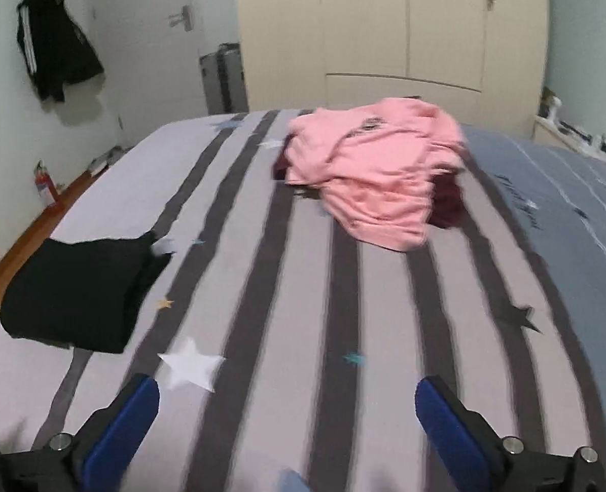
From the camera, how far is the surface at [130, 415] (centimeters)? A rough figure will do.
8
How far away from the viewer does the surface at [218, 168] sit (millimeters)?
620
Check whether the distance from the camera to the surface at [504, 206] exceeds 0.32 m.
Yes
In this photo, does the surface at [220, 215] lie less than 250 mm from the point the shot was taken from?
No
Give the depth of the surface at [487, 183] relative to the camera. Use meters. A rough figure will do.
0.56
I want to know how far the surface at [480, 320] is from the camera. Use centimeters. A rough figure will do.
31
